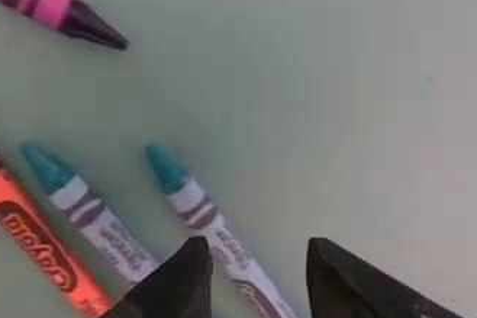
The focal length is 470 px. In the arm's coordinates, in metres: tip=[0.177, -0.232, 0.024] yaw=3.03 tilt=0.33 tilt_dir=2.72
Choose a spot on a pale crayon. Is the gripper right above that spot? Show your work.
Pale crayon: pixel (200, 214)
Where the gripper would land: (245, 243)
Error right in the image ≈ -0.011 m
Error up in the image ≈ 0.009 m
Image right, in the arm's axes = (cos(yaw), sin(yaw)) = (cos(3.03), sin(3.03)) = (-0.994, 0.111)
Image up, in the arm's axes = (-sin(yaw), cos(yaw)) = (-0.111, -0.994)
Move = error right · image right + error up · image up = -0.011 · (-0.994, 0.111) + 0.009 · (-0.111, -0.994) = (0.010, -0.010) m
New position = tip + move = (0.177, -0.232) + (0.010, -0.010) = (0.187, -0.242) m
Distance to move = √(0.010² + (-0.010)²) = 0.014 m
Lined up (within 0.02 m)? 0.014 < 0.02, so yes
